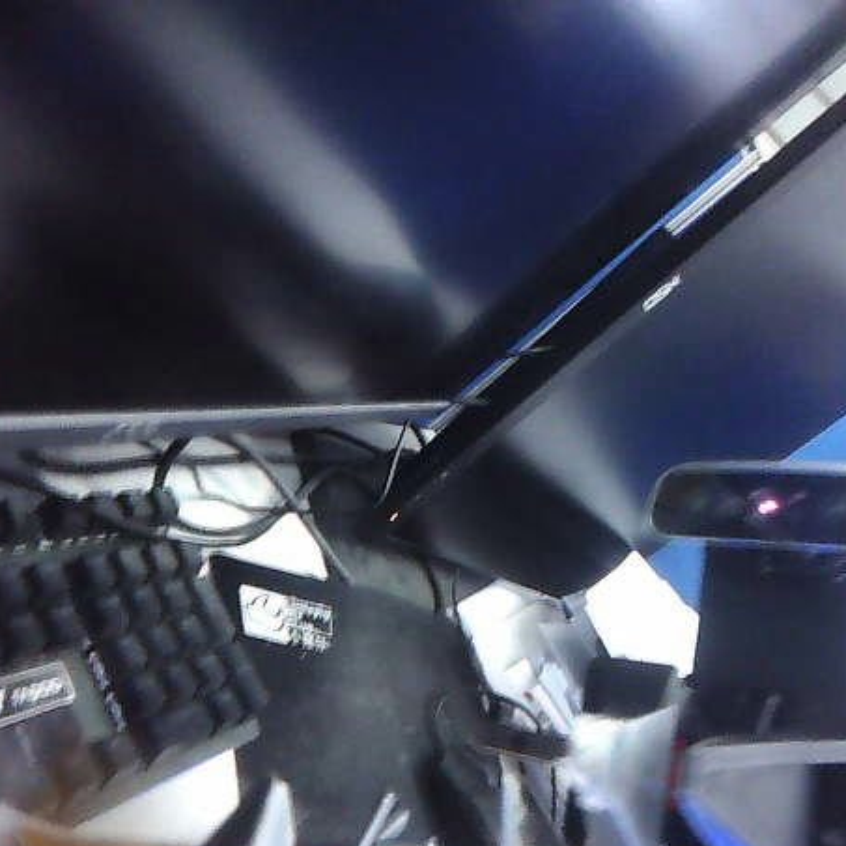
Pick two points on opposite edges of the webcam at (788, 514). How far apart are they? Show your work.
Actual size ≈ 2.5 cm
Edges: (787, 548), (790, 462)
Size in pixels = √((790 − 787)² + (548 − 462)²) = 86 px
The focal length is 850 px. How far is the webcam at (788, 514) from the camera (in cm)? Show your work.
Distance from the camera = focal length × actual size / size in pixels = 850 × 2.5 / 86 = 24.7 cm
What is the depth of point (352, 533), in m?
0.64
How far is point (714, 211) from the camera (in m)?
0.52
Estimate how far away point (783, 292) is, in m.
0.59
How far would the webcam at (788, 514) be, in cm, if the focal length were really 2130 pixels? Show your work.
Distance from the camera = focal length × actual size / size in pixels = 2130 × 2.5 / 86 = 61.9 cm
